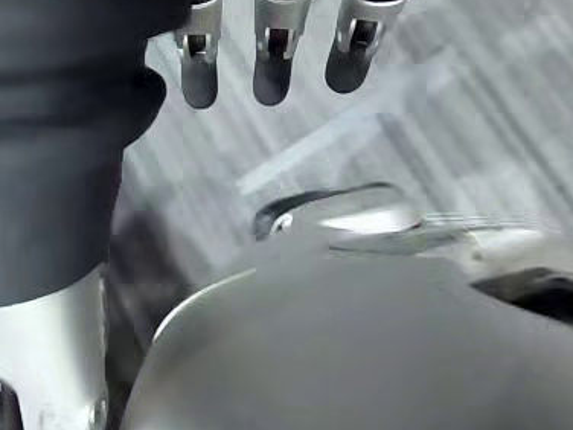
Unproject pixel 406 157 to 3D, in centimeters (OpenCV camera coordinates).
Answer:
(14.4, -7.1, 59.0)

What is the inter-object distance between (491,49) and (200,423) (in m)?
0.603

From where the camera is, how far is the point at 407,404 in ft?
0.339

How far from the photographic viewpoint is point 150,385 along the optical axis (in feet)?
0.342

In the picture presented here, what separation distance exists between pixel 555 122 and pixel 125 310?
596mm

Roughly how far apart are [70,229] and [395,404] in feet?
0.256

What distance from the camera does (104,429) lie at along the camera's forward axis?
8.1cm

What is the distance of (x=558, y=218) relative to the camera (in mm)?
566

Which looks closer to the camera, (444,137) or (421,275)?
(421,275)

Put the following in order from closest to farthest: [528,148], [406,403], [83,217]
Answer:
[83,217] < [406,403] < [528,148]

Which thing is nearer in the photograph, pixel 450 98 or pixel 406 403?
pixel 406 403

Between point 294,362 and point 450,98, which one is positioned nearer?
point 294,362

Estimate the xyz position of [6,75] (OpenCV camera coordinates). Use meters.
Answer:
(-0.029, -0.015, 0.044)

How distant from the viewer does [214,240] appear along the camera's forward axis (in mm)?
627

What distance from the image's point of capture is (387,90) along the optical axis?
59.6cm

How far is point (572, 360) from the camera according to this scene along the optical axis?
114 mm

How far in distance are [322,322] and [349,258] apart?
23 millimetres

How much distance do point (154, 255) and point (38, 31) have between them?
2.054 feet

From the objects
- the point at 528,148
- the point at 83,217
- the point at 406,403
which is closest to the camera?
the point at 83,217

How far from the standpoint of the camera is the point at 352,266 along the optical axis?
13.6 centimetres

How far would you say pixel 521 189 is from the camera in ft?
1.878

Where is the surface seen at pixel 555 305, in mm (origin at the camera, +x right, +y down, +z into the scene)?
(82, 28, 157)

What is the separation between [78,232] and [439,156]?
0.570 metres
